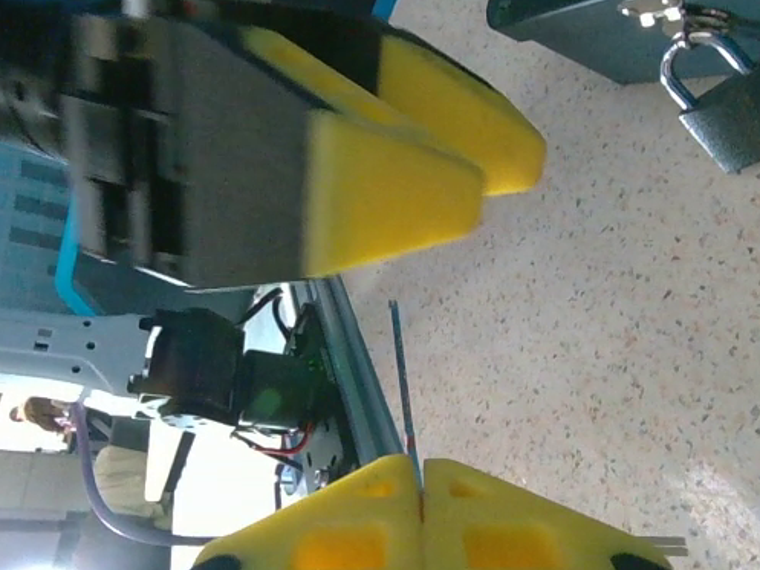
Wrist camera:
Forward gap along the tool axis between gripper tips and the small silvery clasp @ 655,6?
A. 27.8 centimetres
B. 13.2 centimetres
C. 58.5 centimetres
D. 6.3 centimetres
B. 13.2 centimetres
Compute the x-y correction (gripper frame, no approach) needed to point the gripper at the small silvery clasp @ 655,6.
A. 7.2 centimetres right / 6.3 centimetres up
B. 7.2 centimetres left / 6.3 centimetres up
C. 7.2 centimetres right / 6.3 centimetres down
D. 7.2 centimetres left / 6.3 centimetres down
A. 7.2 centimetres right / 6.3 centimetres up
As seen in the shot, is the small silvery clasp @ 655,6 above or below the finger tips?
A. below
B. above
B. above
